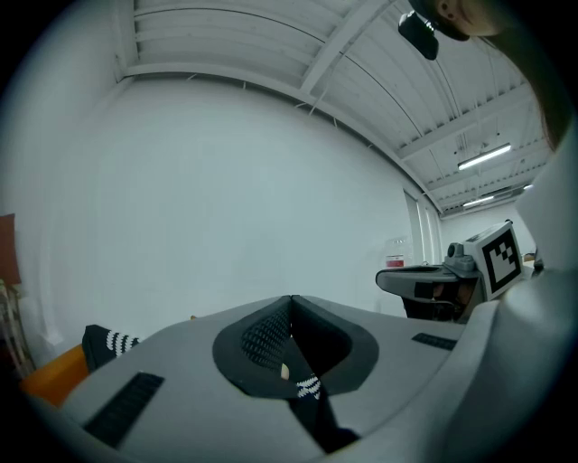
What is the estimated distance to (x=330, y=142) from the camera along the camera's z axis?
1367 millimetres

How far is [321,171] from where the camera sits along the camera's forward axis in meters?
1.17

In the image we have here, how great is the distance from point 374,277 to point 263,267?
1.12 metres

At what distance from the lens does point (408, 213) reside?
1995mm

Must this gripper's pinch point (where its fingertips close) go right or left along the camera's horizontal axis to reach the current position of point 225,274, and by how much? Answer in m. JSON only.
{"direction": "left", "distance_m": 0.356}

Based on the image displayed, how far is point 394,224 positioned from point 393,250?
2.332 feet

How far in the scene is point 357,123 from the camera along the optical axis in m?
1.42

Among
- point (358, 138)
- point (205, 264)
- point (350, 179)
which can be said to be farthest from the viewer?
point (358, 138)

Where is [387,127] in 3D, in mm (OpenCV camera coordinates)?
(1523, -1574, 1562)

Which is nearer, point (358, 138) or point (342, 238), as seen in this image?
point (342, 238)

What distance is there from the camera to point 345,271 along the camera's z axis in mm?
1044

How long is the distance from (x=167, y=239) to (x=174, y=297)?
0.31 m

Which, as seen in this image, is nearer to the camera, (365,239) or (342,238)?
(342,238)

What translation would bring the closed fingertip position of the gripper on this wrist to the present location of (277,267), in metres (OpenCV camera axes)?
(-0.081, 0.179, 0.706)

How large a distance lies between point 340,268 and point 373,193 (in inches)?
42.65

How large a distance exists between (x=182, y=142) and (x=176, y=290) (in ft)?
3.06

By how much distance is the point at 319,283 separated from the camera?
3.008 feet

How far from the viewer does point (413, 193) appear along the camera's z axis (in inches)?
100.40

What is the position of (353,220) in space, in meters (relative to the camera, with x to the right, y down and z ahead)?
(0.598, -0.085, 1.213)

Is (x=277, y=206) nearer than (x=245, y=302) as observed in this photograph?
No

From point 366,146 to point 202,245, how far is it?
2.46m

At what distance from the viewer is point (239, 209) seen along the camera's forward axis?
79.1 cm

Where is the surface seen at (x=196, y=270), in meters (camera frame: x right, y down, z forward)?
(-0.488, 0.218, 0.621)

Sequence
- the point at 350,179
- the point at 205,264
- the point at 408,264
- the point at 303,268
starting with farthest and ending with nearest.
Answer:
the point at 350,179 → the point at 408,264 → the point at 303,268 → the point at 205,264

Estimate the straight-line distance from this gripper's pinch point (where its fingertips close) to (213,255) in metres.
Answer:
0.71

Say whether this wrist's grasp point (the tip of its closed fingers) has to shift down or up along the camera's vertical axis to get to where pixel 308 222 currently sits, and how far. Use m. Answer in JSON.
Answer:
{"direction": "up", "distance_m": 0.099}

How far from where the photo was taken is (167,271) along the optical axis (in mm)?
552
